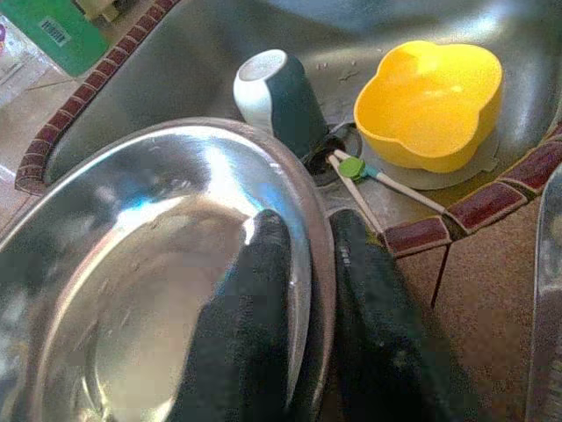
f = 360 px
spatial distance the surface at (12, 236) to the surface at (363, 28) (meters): 0.373
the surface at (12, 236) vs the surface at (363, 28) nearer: surface at (12, 236)
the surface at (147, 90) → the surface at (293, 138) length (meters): 0.184
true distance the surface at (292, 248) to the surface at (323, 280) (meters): 0.016
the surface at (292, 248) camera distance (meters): 0.092
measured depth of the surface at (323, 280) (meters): 0.077
